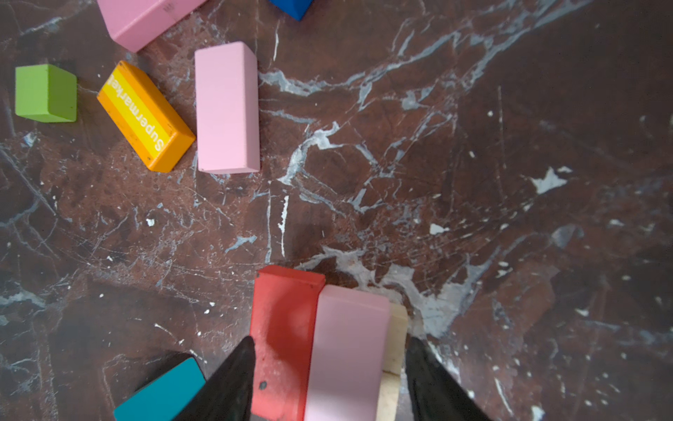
When handing tools across in bottom-to-top image order, which of the red block seen at (288, 290) or the orange block seen at (155, 130) passes over first?
the red block

To shift the view from the red block seen at (288, 290) toward the orange block seen at (155, 130), should the camera pan right or left?
left

Tracing a straight line with your finger from the red block seen at (288, 290) toward the orange block seen at (155, 130), do you move left or right?
left

Treating the picture as a map oriented with north at the top, which is further south: the orange block seen at (155, 130) or the pale pink block seen at (353, 313)?
the pale pink block

